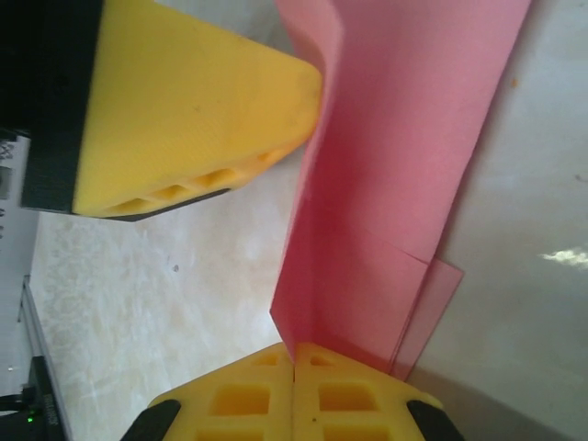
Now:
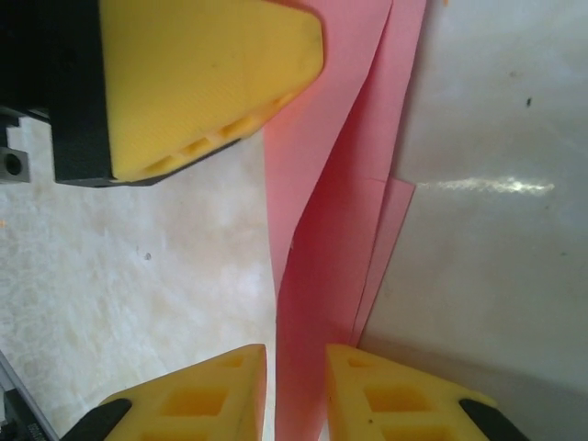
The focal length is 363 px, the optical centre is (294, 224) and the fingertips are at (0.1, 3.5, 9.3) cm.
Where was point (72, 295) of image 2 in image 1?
[104, 285]
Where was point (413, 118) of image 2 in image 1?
[470, 200]
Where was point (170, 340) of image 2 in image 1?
[178, 354]
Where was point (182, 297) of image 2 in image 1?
[198, 316]
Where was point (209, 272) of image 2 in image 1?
[228, 300]
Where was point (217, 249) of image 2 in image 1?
[240, 280]
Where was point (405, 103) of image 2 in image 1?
[462, 182]
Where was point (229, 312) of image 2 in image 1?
[238, 345]
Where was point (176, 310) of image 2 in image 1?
[191, 327]
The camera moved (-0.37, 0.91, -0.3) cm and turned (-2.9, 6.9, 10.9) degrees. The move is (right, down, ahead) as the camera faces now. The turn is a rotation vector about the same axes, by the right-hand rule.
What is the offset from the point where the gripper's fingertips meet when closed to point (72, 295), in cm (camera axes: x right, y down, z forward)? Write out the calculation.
Match in image 1: (104, 285)
Lens distortion: small
Without the rotation = (104, 285) rotated by (2.9, -6.9, -10.9) degrees = (62, 311)
Parallax in y = 311 − 295 = 16 px
Pixels from centre = 311 − 224 = 87 px
Depth = (focal length × move down − pixels from centre × move ahead) / parallax = (363 × 0.91 − 87 × (-0.3)) / 16 = (330.33 − (-26.1)) / 16 = 356.43 / 16 = 22.3 cm
Right of the camera ≈ -13.9 cm
Down from the camera ≈ 4.4 cm
Offset = (right, down, depth) − fingertips = (-13.9, 4.4, 22.3) − (0.1, 3.5, 9.3) = (-14.0, 0.9, 13.0) cm
Between the fingers? no
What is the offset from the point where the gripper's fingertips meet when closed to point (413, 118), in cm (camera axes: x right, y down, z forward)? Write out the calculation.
Match in image 1: (470, 200)
Lens distortion: small
Without the rotation = (470, 200) rotated by (2.9, -6.9, -10.9) degrees = (411, 156)
Parallax in y = 156 − 118 = 38 px
Pixels from centre = 156 − 224 = -68 px
Depth = (focal length × move down − pixels from centre × move ahead) / parallax = (363 × 0.91 − (-68) × (-0.3)) / 38 = (330.33 − 20.4) / 38 = 309.93 / 38 = 8.2 cm
Right of the camera = (x − centre x) × depth / focal length = (413 − 294) × 8.2 / 363 = 2.7 cm
Down from the camera = (y − centre y) × depth / focal length = (118 − 224) × 8.2 / 363 = -2.4 cm
Offset = (right, down, depth) − fingertips = (2.7, -2.4, 8.2) − (0.1, 3.5, 9.3) = (2.6, -5.9, -1.1) cm
Between the fingers? no
